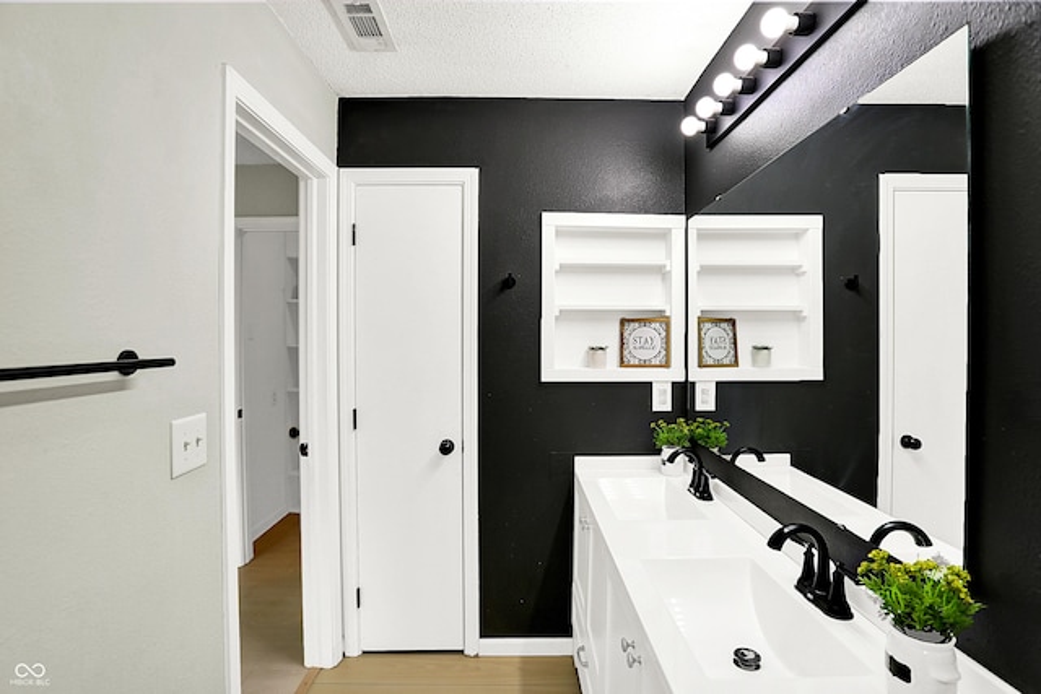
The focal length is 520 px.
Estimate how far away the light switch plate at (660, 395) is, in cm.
240.6
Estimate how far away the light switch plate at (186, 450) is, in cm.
124.1
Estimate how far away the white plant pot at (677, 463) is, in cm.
224.6
